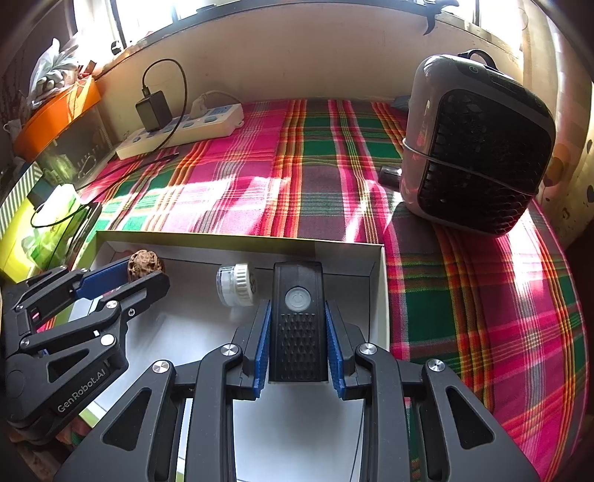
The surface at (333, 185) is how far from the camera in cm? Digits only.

19.9

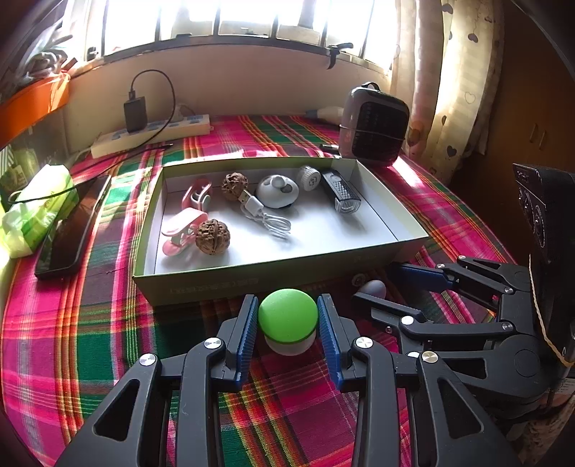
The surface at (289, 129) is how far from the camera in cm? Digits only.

43.0

